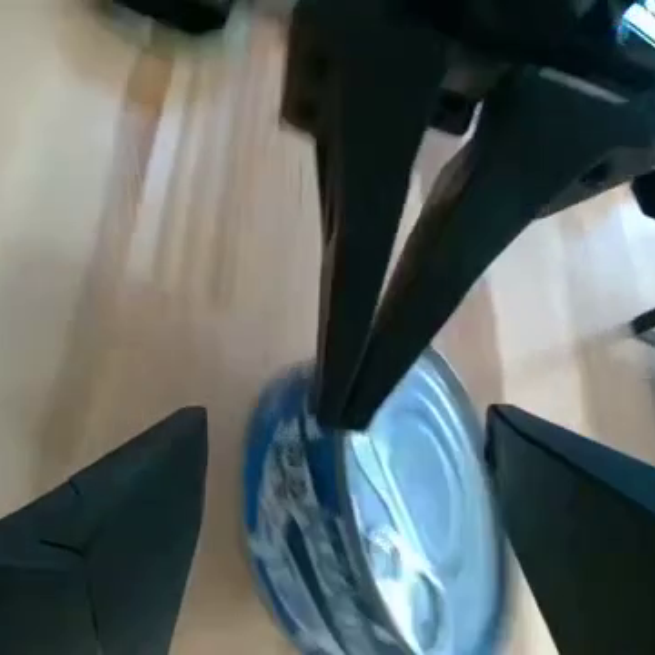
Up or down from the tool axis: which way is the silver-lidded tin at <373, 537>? down
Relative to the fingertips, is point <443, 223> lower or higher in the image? higher
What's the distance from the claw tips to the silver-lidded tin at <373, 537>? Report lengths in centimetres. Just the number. 3.1
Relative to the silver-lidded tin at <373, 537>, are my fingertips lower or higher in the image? higher
